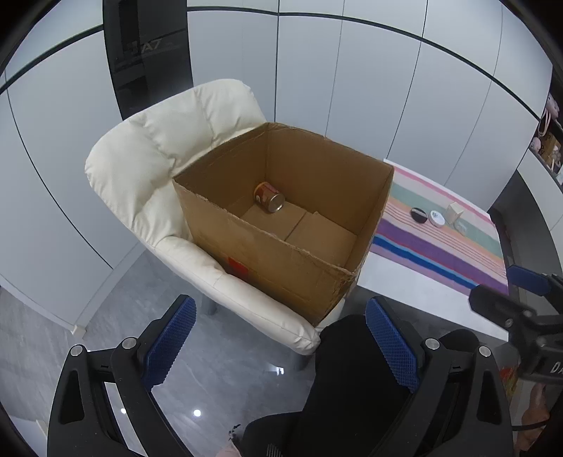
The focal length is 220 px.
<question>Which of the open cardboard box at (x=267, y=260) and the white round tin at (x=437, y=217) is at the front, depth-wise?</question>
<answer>The open cardboard box.</answer>
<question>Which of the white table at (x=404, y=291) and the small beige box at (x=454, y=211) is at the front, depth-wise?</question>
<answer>The white table.</answer>
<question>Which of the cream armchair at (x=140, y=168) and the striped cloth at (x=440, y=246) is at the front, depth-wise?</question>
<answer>The cream armchair.</answer>
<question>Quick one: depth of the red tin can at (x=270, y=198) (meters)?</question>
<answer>0.518 m.</answer>
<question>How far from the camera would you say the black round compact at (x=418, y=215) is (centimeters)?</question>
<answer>51.5 cm.</answer>
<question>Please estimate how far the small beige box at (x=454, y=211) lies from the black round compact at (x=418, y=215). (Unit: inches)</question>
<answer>5.5 in.</answer>
